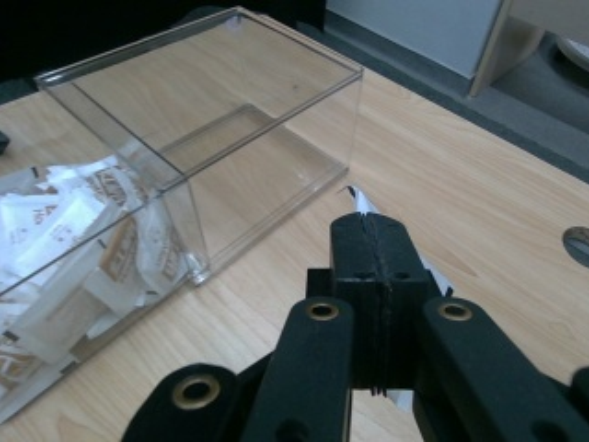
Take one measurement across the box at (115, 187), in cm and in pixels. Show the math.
True span ≈ 17.8 cm
Endpoints: (39, 78), (183, 285)
Span in the image = √((183 - 39)² + (285 - 78)²) = 252 px
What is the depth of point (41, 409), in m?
0.25
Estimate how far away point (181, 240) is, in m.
0.26
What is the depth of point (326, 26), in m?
1.89
